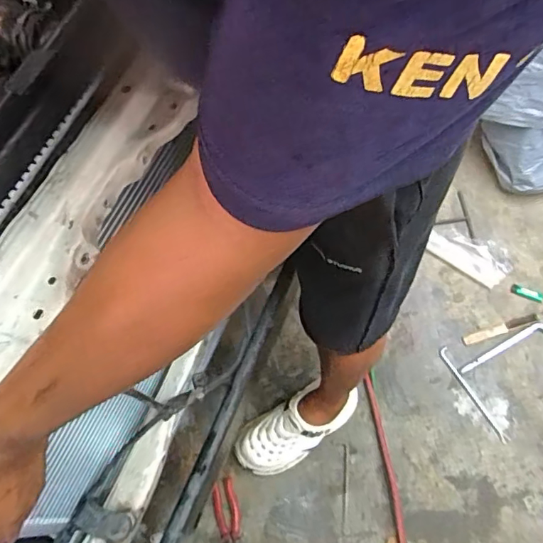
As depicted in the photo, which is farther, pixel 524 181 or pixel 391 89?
pixel 524 181

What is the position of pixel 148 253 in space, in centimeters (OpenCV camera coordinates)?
(-6.9, -1.0, 28.9)

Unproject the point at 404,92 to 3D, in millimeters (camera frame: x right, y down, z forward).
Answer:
(47, -63, 172)

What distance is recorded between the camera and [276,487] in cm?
112.4

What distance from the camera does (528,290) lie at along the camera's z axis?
4.074 feet

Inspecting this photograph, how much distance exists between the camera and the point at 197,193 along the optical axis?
27.1 cm

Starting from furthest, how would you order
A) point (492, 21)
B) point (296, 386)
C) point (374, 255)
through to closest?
point (296, 386) → point (374, 255) → point (492, 21)

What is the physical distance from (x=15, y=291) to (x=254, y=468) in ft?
2.62

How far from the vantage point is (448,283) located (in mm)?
1285

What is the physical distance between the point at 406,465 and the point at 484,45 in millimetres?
1110

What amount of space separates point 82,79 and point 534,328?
1148 millimetres

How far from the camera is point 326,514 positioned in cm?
109.2

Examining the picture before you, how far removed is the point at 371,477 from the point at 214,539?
366 millimetres

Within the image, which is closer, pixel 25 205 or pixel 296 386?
pixel 25 205

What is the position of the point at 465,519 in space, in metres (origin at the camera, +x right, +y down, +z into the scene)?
(0.430, 0.545, 1.064)

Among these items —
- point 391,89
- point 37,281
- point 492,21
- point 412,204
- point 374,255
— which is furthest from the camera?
point 374,255

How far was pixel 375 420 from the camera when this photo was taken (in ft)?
3.80

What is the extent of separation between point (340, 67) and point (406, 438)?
1112 mm

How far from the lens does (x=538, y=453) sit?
1095mm

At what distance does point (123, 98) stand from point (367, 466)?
945 mm

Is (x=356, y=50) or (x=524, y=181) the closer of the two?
(x=356, y=50)

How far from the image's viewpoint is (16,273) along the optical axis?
1.450 feet

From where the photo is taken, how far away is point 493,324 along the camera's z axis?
122.5 centimetres
